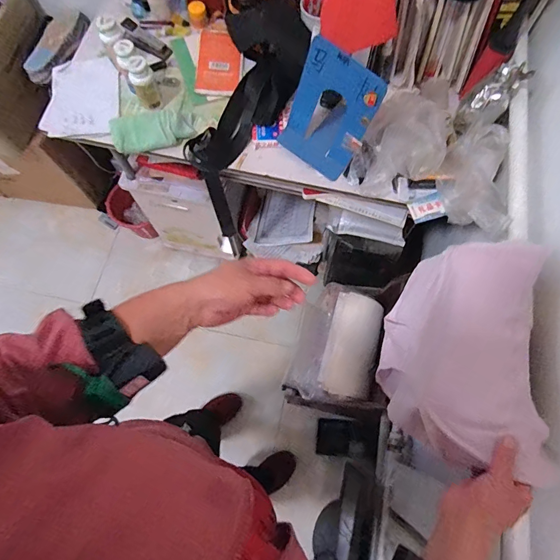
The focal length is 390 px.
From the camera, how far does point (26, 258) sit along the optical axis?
161.1cm

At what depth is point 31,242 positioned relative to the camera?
159.7 centimetres

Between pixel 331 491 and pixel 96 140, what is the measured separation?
4.089ft

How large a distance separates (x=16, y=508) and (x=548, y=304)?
669mm

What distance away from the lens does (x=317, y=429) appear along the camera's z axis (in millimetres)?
1321

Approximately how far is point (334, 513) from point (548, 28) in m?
1.444

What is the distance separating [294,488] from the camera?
4.192 ft

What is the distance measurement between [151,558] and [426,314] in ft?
1.788

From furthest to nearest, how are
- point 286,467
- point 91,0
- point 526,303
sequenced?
point 91,0, point 286,467, point 526,303

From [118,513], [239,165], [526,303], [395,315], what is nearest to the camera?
[118,513]

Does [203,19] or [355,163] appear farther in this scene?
[203,19]

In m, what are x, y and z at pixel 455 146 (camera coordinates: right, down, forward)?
(0.370, -0.281, 0.797)

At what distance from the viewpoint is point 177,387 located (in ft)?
4.484

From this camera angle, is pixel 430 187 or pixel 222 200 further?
pixel 222 200

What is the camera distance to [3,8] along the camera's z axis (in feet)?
3.645

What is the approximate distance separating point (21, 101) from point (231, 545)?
1433 millimetres

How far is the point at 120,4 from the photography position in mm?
1002

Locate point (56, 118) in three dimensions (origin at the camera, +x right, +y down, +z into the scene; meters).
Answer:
(-0.499, -0.363, 0.904)

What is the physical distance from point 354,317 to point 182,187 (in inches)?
25.59

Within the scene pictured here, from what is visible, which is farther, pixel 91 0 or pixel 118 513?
pixel 91 0

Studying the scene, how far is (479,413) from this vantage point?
50.4cm

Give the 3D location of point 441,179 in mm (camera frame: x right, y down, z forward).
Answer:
(330, -205, 771)

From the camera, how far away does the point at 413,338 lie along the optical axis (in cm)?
66.3
